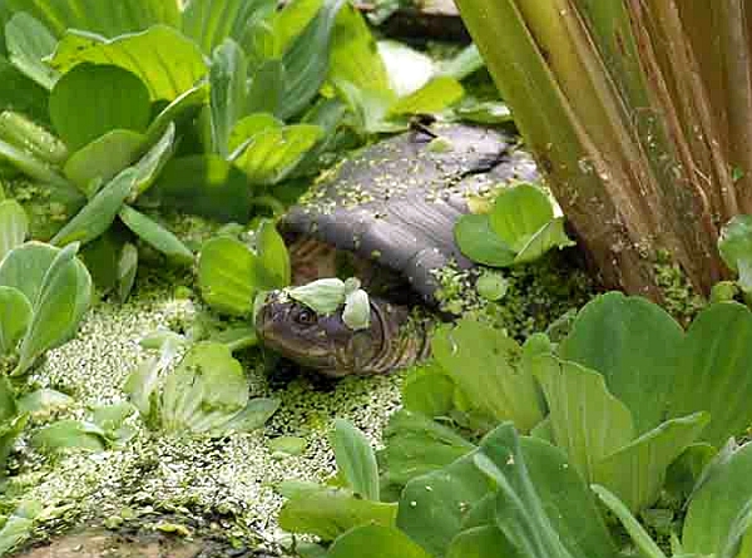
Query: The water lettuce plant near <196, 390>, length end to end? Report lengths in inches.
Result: 2.9
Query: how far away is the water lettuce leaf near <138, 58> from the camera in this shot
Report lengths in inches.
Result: 44.7
